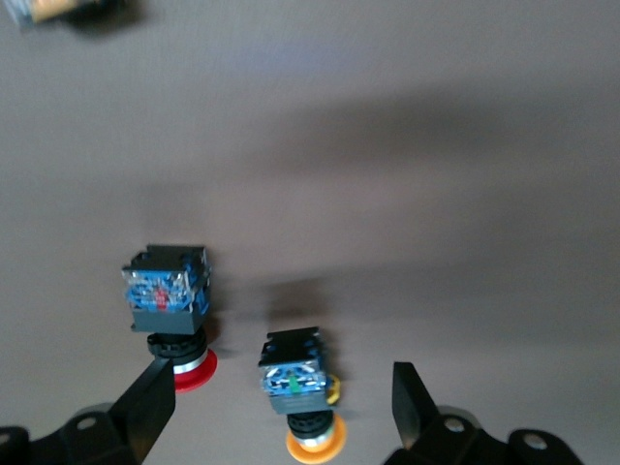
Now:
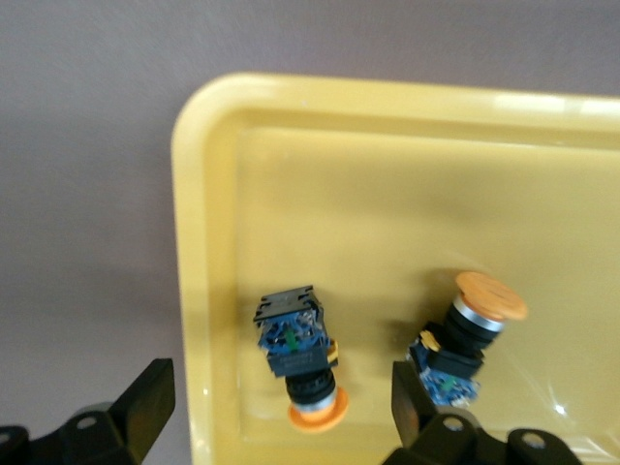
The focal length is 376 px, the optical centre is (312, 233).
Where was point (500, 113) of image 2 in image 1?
out of view
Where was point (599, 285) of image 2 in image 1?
out of view
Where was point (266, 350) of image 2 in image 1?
moved
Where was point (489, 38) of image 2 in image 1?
out of view
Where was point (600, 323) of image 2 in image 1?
out of view
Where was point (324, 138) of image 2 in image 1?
out of view
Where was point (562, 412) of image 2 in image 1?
out of view
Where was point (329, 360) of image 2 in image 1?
moved
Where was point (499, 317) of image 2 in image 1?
out of view
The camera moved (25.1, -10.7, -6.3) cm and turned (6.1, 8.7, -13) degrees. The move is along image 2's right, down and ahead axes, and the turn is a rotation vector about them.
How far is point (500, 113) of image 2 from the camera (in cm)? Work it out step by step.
Match in image 1: out of view, so can't triangulate
Depth ≈ 17.0 cm
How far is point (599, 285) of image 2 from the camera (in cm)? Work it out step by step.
Match in image 1: out of view, so can't triangulate
Depth ≈ 22.3 cm
